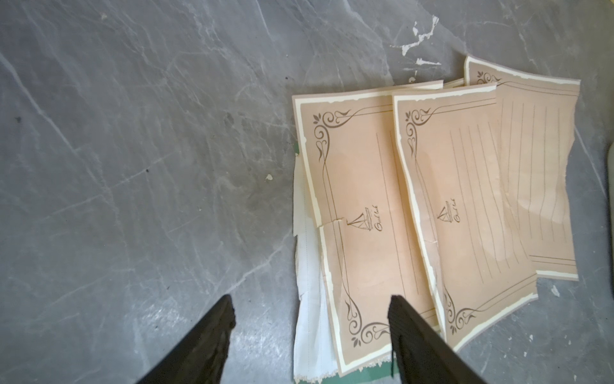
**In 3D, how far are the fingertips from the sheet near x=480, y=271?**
16.9 cm

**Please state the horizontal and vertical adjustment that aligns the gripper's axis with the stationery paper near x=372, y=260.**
4.8 cm to the right; 3.2 cm down

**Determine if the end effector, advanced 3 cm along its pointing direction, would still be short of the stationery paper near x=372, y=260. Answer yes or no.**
Yes

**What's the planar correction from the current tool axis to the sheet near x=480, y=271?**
14.5 cm to the right; 5.4 cm down

